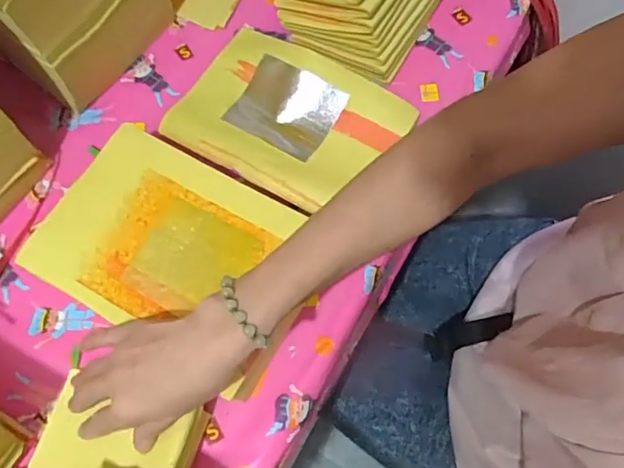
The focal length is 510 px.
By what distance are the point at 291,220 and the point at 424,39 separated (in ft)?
0.88

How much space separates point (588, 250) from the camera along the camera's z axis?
0.30m

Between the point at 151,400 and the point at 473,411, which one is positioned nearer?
the point at 151,400

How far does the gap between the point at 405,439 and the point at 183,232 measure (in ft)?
1.12

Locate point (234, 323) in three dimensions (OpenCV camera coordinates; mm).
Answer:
(-51, 58, 336)

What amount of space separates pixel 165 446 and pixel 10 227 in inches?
11.11

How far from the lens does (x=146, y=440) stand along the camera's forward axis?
39.4cm

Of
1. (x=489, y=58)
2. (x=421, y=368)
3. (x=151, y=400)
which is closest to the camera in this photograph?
(x=151, y=400)

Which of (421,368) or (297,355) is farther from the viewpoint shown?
(421,368)

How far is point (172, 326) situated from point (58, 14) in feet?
1.20

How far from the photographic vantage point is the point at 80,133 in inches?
21.59

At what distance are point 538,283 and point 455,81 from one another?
0.812 feet

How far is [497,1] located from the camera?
0.57 m

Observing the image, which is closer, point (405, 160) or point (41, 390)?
point (405, 160)

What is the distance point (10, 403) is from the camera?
1.482 feet

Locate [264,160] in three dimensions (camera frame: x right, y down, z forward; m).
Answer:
(-0.046, -0.072, 0.500)

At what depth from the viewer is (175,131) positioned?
1.730ft

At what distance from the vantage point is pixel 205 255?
447 millimetres

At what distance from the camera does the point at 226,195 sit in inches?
18.21

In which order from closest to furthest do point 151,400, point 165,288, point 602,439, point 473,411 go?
point 602,439
point 151,400
point 165,288
point 473,411

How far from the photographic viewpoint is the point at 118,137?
471 millimetres

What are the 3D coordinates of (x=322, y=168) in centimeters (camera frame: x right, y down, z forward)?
(1.0, -6.4, 49.5)

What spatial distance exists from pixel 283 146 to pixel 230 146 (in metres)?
0.05
